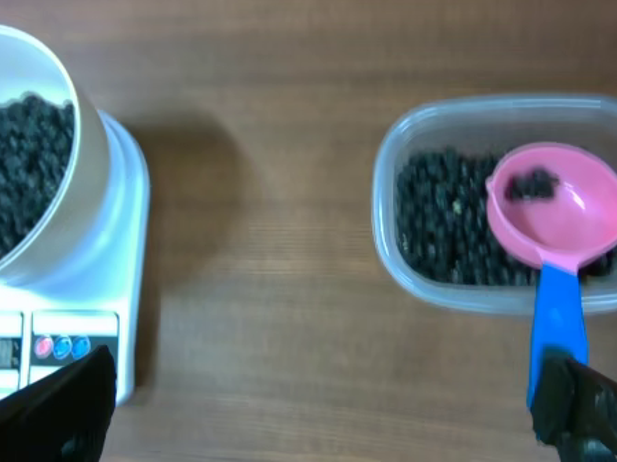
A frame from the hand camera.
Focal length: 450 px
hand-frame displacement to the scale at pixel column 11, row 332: 22.7 cm to the left, 13.4 cm down and 17.5 cm forward
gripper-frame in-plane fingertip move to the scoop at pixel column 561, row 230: 14.1 cm to the right and 5.3 cm down
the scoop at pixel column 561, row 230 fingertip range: 23.2 cm
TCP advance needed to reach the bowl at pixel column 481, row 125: 19.5 cm
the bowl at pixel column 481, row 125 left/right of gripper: right
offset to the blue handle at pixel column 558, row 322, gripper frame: 10.8 cm to the right, 6.4 cm down and 10.0 cm forward
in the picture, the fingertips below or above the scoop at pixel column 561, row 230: below
